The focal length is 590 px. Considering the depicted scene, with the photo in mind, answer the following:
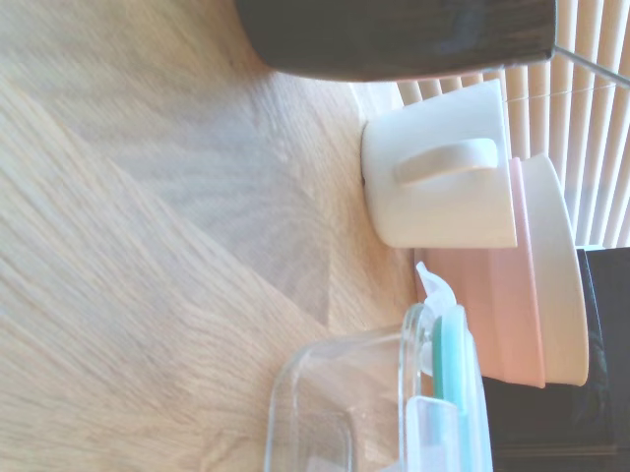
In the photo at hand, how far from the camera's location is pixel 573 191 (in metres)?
0.821

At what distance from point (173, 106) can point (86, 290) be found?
61 mm

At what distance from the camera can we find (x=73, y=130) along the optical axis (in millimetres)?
122

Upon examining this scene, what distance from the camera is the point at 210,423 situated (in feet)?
0.526

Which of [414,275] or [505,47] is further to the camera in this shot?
[414,275]

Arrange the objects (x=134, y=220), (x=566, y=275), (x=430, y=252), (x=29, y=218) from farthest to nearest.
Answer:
1. (x=430, y=252)
2. (x=566, y=275)
3. (x=134, y=220)
4. (x=29, y=218)

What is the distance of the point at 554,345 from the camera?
1.420 ft

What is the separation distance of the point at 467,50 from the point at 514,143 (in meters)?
0.546

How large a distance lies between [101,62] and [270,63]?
0.320ft

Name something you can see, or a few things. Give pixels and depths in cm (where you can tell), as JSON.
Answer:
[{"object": "white cup", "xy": [443, 182], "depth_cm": 33.0}, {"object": "lid", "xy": [451, 393]}, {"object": "container", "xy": [346, 409]}]

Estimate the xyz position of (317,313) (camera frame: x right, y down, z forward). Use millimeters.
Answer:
(-3, 32, 253)

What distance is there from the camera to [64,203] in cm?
11.7

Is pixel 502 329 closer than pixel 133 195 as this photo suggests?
No

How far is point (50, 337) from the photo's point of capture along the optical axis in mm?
110

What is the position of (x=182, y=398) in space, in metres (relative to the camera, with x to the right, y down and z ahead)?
(-0.035, 0.040, 0.149)

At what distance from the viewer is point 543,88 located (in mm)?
623

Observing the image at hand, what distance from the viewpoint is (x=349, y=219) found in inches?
12.69

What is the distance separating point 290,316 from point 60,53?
0.130m
